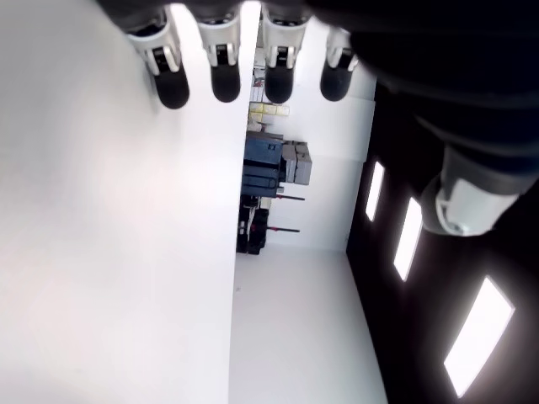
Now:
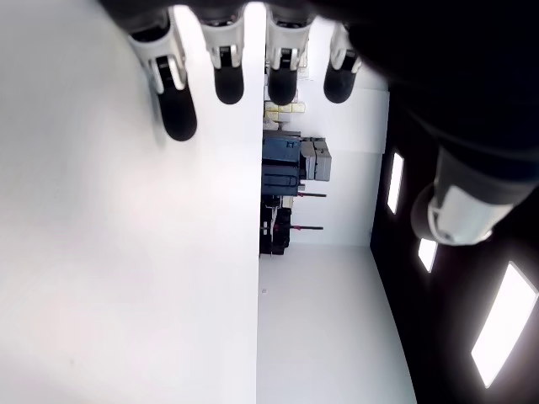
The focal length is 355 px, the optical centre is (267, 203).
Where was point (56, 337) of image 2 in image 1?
[65, 351]
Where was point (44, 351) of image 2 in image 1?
[56, 363]
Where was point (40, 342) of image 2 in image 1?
[53, 355]
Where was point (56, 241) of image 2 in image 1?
[67, 269]
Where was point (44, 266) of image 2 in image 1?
[57, 291]
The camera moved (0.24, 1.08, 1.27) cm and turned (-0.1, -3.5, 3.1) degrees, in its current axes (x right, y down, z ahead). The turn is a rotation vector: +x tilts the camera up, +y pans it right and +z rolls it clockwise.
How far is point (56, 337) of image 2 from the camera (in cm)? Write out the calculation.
Match in image 1: (65, 351)
Lens distortion: too large to triangulate
Estimated depth ≈ 6.6 cm
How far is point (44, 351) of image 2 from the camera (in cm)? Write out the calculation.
Match in image 1: (56, 363)
Lens distortion: too large to triangulate
Estimated depth ≈ 6.0 cm
